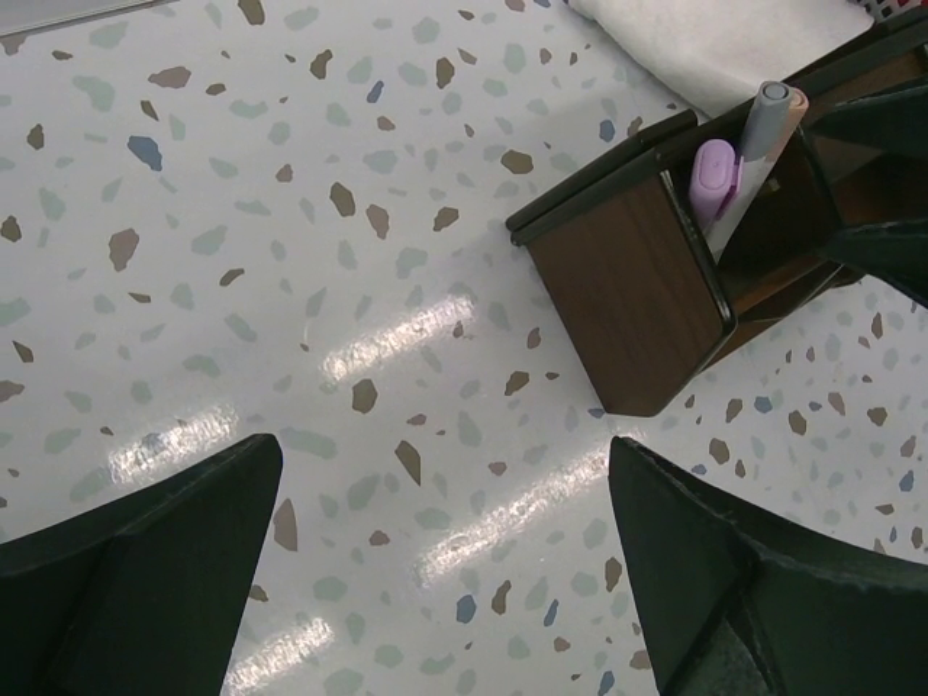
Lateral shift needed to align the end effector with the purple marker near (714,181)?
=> Right: 9.9 cm
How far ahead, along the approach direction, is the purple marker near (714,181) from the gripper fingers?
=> 10.7 cm
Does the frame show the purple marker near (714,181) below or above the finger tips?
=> Above
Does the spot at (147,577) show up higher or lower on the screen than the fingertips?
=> Lower
